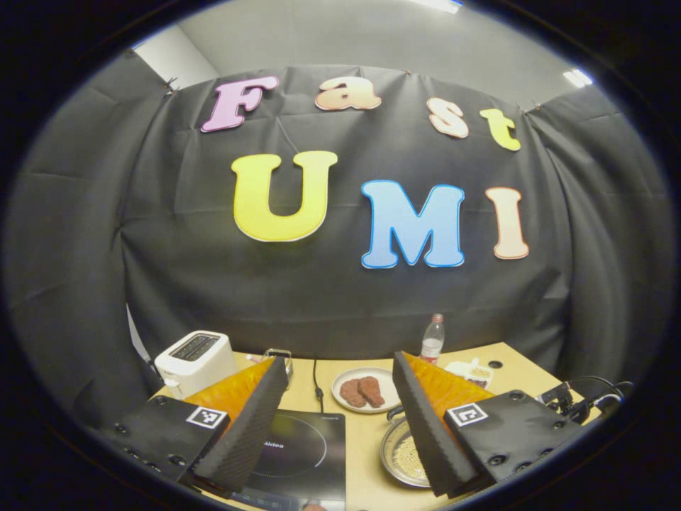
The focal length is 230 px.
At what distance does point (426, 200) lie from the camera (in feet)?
2.108

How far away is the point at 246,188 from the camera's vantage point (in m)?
0.627

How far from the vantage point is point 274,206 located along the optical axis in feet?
2.146

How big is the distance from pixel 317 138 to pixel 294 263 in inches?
18.14

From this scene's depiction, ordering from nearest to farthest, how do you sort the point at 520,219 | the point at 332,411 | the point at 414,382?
the point at 414,382 < the point at 332,411 < the point at 520,219

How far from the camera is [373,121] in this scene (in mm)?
637

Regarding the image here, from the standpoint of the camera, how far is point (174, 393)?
307 millimetres

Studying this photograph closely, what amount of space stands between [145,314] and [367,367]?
0.828 metres

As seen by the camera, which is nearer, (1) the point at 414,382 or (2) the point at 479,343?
(1) the point at 414,382

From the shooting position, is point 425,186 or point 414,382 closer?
point 414,382

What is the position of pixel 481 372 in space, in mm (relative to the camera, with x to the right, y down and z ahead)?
(421, 389, 489)

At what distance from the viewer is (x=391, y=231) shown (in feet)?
2.139

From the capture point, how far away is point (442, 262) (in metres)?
0.658

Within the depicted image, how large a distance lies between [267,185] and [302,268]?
304 mm

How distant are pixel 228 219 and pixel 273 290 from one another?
0.289m

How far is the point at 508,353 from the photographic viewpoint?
0.566 meters

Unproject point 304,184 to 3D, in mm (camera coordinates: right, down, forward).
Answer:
(-104, -237, 633)

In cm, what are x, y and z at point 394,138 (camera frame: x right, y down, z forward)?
(17.9, -43.8, 63.9)

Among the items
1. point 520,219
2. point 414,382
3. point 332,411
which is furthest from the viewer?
point 520,219

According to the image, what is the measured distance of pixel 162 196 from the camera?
24.00 inches

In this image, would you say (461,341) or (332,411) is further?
(461,341)

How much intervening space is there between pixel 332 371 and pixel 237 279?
44.4 cm

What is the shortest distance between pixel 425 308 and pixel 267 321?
0.510 metres
